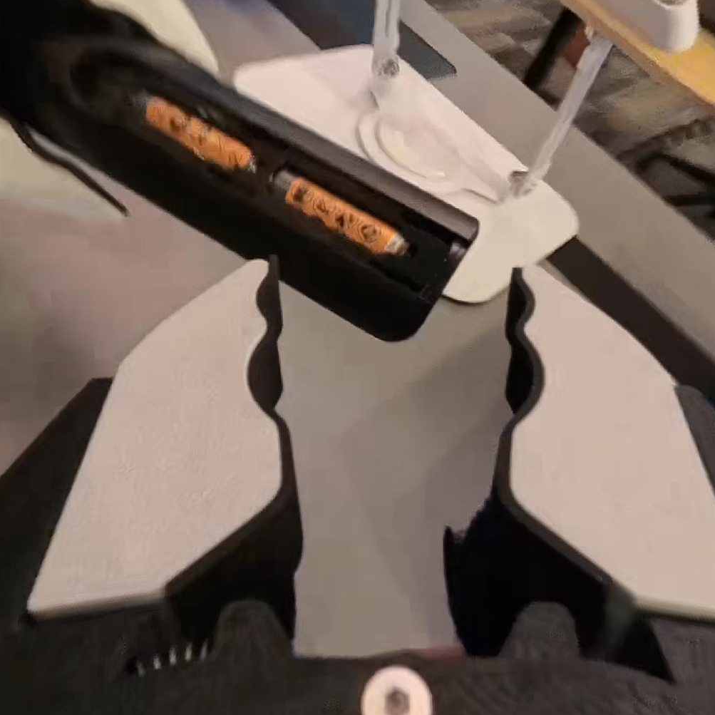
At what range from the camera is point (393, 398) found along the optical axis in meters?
0.28

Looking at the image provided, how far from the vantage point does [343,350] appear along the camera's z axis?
28.6 cm

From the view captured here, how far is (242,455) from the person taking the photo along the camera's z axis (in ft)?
0.26

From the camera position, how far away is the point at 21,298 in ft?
0.82

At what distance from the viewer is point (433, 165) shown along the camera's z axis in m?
0.37

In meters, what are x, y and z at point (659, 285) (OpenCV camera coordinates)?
(0.222, -0.056, 0.401)

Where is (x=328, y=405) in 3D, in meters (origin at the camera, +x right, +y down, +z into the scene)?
(-0.012, 0.019, 0.267)

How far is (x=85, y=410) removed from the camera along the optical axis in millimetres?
89

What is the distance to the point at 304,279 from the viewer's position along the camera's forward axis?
161 mm

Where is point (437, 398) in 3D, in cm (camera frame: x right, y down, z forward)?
(4.1, 1.8, 28.8)

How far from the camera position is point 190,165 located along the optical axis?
0.527 ft

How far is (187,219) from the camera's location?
169mm

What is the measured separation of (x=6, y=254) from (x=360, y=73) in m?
0.28
